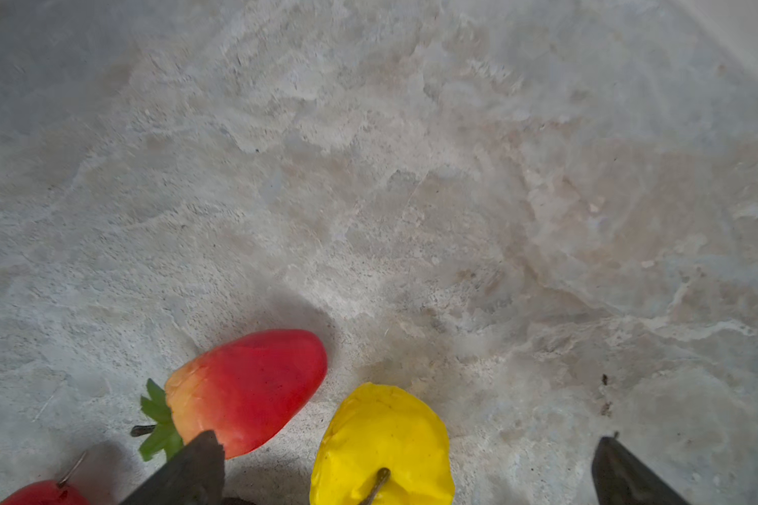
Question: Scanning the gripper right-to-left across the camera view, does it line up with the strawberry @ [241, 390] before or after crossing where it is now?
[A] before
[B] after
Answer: [B] after

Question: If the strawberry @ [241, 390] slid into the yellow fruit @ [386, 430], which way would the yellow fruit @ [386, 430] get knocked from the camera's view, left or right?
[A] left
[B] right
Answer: [B] right

